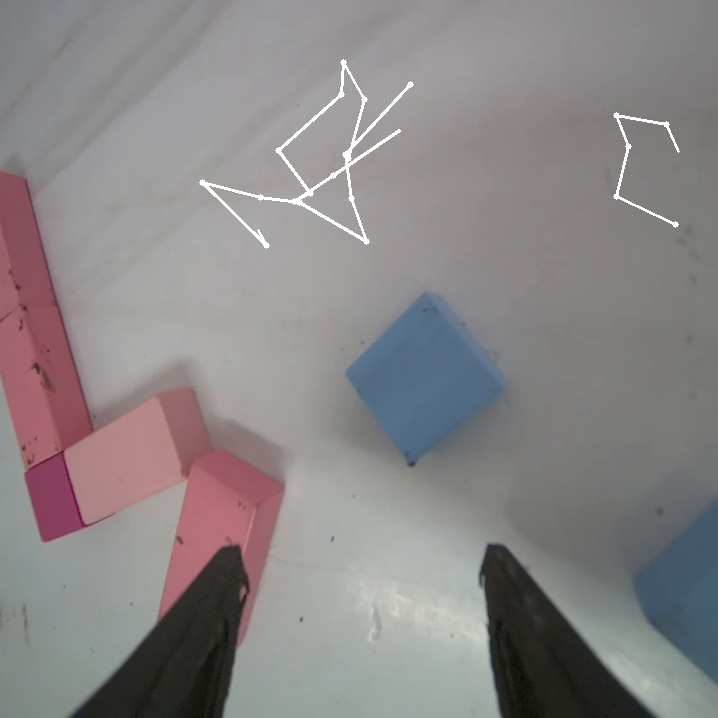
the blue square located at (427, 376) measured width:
32 millimetres
